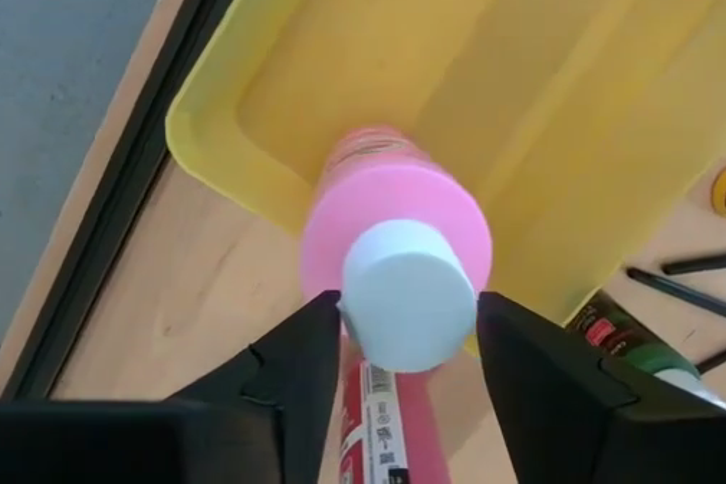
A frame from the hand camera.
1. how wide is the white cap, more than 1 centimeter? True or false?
true
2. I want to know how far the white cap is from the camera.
9.1 centimeters
